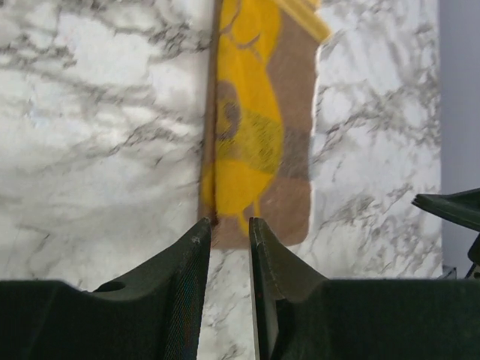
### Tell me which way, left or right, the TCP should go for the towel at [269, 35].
right

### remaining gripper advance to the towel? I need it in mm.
202

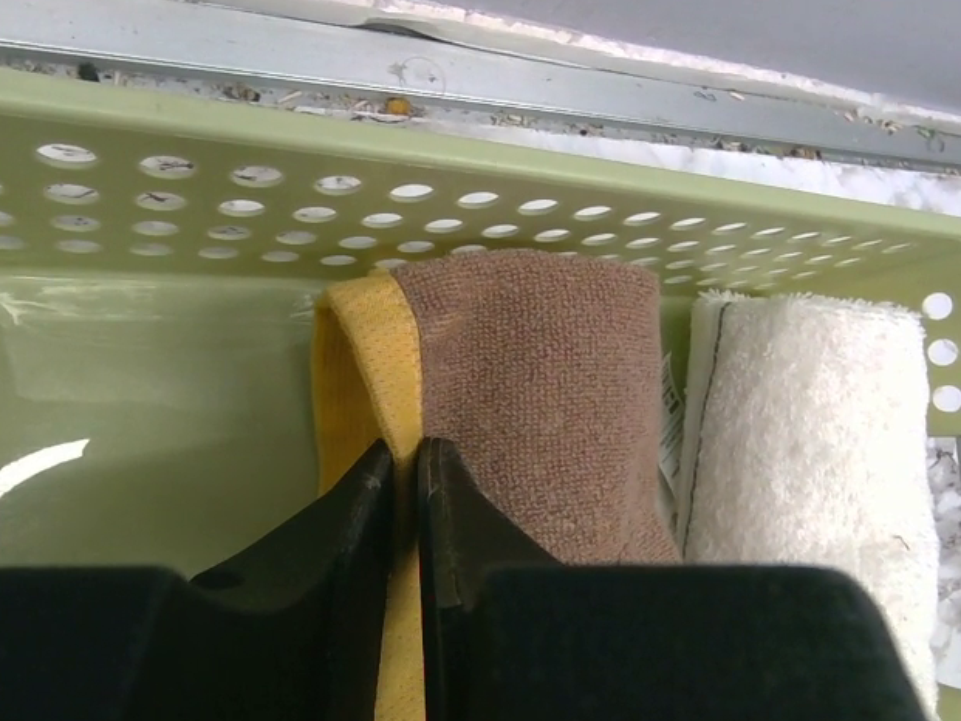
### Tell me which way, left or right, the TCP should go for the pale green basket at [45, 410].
left

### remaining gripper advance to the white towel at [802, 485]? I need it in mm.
12

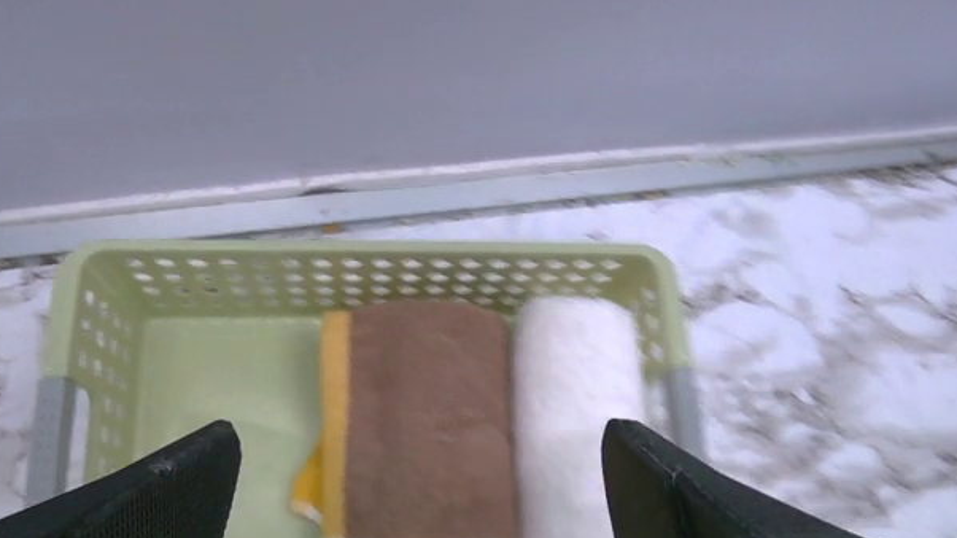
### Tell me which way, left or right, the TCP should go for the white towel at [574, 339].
right

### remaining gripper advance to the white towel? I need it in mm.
138

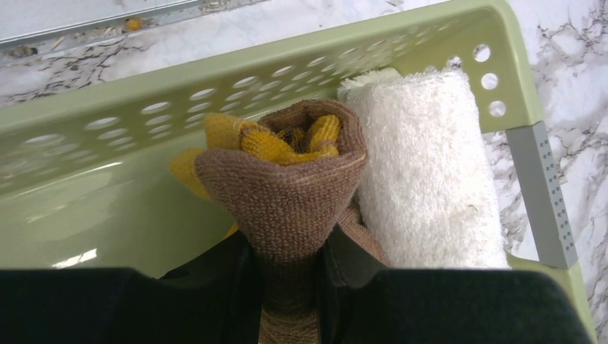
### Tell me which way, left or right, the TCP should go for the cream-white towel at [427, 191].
right

